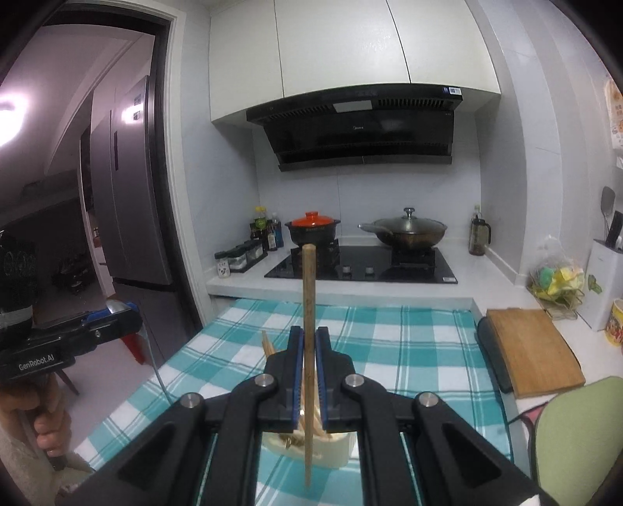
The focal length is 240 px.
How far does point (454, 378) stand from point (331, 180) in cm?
107.3

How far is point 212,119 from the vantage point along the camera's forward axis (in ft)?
2.892

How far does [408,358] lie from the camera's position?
20.30 inches

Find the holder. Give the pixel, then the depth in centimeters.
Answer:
(339, 448), 25.8 centimeters

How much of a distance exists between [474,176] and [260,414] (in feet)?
4.338

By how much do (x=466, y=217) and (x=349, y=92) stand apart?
83.5 cm

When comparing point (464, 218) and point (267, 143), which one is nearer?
point (464, 218)

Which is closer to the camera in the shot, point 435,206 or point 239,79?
point 239,79

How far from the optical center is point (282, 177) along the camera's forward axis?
1.272m

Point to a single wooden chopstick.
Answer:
(309,311)

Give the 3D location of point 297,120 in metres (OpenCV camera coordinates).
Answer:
(-0.043, -0.668, 0.921)

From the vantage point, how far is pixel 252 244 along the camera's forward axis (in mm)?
1133

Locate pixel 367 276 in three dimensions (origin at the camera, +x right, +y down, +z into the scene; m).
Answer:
(0.221, 0.024, 0.858)

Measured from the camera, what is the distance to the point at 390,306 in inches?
28.53

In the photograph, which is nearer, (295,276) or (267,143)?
(295,276)

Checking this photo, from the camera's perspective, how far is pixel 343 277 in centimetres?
86.5

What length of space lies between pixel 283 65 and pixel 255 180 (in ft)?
2.308

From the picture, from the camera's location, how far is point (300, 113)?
0.845m

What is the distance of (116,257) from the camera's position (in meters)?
1.131
